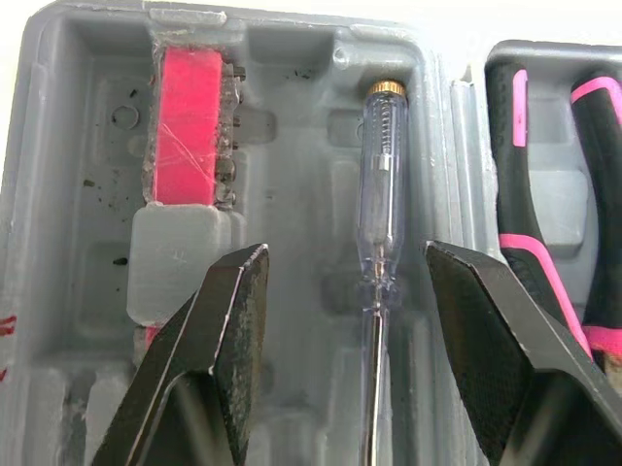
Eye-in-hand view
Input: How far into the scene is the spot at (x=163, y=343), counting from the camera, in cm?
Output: Looks like 6.4 cm.
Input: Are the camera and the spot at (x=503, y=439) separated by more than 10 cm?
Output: No
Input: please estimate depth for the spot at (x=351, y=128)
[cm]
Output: 11.9 cm from the camera.
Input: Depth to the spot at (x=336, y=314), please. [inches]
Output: About 4.2 in.
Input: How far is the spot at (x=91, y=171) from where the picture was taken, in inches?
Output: Close to 4.3 in.
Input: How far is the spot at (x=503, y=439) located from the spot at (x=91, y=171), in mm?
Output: I get 118 mm.
